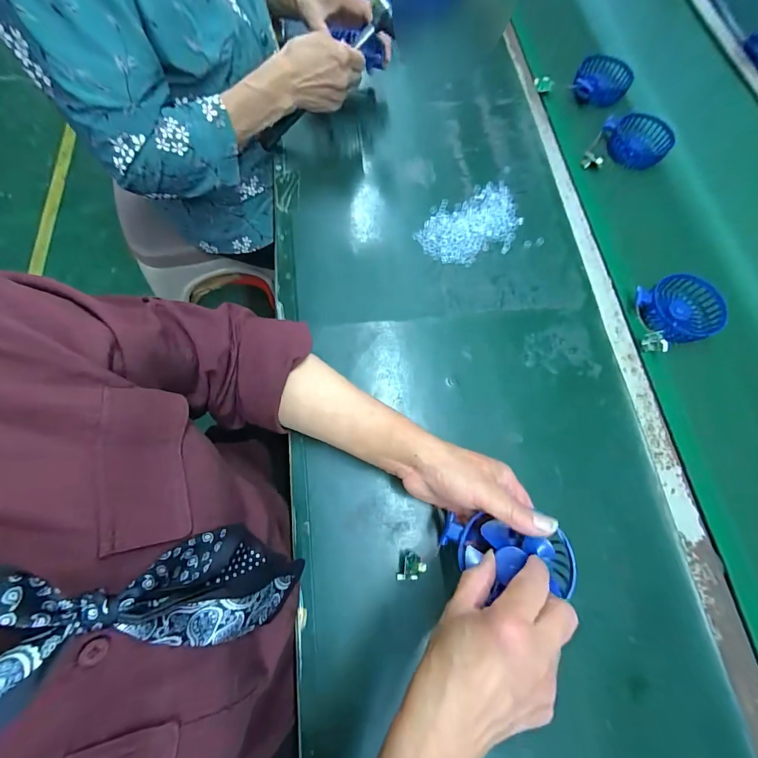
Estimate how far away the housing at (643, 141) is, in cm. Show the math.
Edge pixels: (604, 140), (675, 140)
True size: about 11.3 cm
Size in pixels = 675 - 604 = 71 px
Focal length: about 350 px
Depth = focal length * true size / size in pixels = 350 * 11.3 / 71 = 55.7 cm
